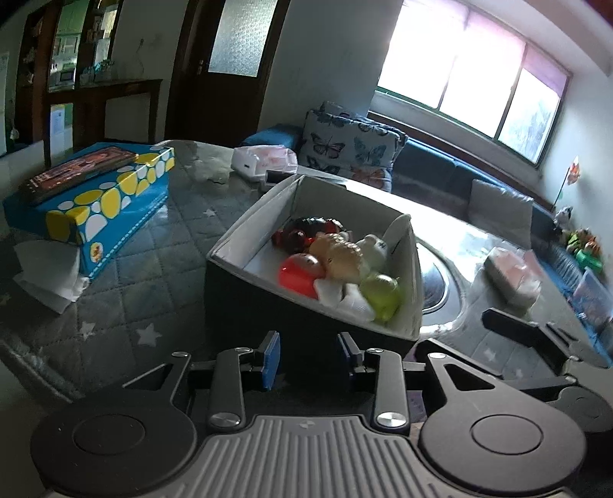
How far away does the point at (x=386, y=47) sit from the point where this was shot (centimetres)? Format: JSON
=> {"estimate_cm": 152.5}
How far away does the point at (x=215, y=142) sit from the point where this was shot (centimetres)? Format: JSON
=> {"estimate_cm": 219.2}
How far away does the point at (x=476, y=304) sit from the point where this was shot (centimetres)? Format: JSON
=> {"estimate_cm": 41.0}
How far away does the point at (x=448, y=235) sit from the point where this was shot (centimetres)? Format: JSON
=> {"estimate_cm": 60.6}
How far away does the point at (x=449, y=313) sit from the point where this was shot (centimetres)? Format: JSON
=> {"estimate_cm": 37.7}
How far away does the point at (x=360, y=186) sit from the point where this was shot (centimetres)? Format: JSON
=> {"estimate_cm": 69.4}
